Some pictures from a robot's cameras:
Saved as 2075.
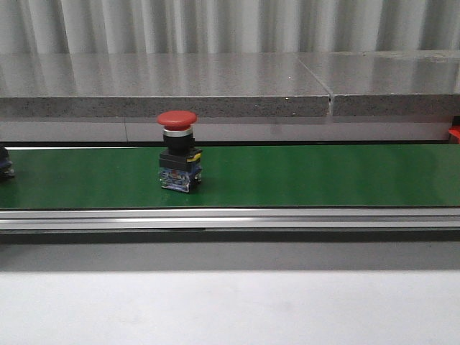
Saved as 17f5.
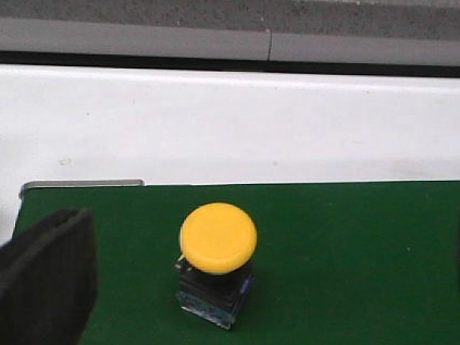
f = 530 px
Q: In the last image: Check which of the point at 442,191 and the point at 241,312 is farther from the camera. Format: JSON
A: {"value": "point at 442,191"}
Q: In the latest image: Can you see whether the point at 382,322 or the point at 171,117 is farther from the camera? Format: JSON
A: {"value": "point at 171,117"}
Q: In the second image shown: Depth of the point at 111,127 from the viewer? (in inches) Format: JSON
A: {"value_in": 19.4}
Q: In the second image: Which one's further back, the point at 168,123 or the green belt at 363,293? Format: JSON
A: {"value": "point at 168,123"}
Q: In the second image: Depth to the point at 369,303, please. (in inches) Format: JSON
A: {"value_in": 13.0}
